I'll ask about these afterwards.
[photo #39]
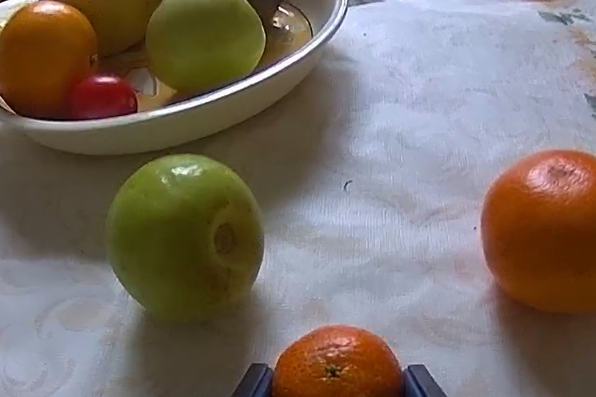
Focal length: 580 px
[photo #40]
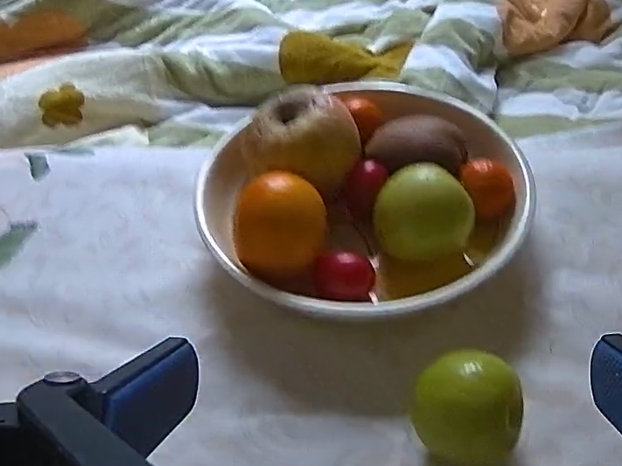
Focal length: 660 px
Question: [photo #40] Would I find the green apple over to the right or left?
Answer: right

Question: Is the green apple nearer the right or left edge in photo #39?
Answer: left

